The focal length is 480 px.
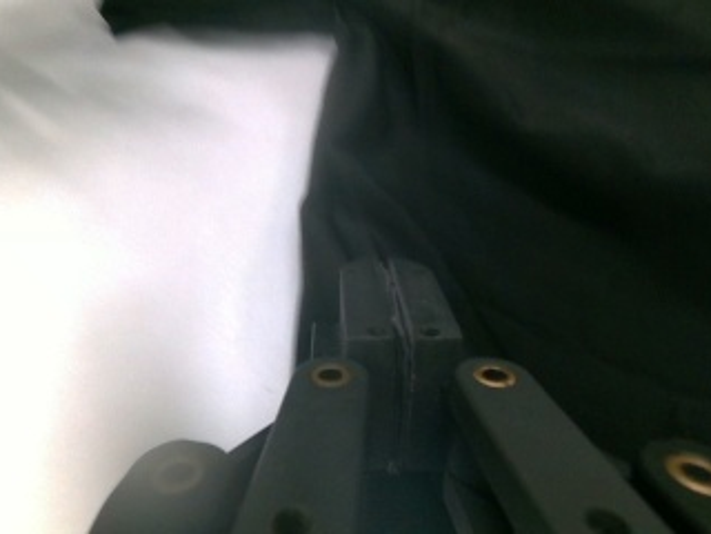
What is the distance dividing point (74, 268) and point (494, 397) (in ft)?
0.487

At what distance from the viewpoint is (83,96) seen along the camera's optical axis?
0.206 m

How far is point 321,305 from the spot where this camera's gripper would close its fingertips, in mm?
26

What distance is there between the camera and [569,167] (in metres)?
0.144

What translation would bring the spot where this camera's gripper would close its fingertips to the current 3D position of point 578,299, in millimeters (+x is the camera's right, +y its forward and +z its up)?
(49, 6, -1)

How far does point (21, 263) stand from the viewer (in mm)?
163

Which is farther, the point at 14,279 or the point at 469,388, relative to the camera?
the point at 14,279

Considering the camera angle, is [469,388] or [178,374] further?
[178,374]

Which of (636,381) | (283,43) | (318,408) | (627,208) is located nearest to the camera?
(318,408)

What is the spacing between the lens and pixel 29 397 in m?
0.138

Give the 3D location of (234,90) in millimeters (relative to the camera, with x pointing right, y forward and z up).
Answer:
(-51, 201, 74)

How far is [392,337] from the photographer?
0.079 metres

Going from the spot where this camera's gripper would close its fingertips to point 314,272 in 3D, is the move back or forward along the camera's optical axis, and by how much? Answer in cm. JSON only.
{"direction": "forward", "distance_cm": 2.8}

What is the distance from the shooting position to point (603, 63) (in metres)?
0.178

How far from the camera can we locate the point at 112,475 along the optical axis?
0.409ft

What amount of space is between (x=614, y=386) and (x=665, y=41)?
143mm

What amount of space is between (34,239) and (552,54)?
0.201 metres

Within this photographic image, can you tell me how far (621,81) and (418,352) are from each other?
0.498 ft

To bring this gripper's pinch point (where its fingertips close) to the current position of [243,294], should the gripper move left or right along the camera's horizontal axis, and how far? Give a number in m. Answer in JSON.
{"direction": "left", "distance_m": 0.040}

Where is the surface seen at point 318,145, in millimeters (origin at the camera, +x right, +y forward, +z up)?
(-13, 173, 43)

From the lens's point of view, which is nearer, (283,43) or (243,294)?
(243,294)

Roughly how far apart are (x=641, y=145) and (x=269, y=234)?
0.383ft

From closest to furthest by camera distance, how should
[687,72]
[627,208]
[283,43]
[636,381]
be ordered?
[636,381] < [627,208] < [687,72] < [283,43]

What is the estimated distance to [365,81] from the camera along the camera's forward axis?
0.588ft

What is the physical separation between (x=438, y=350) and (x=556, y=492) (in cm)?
2.9

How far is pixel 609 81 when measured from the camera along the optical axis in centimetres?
17.4

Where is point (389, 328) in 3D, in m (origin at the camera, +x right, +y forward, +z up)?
(0.006, 0.081, -0.010)
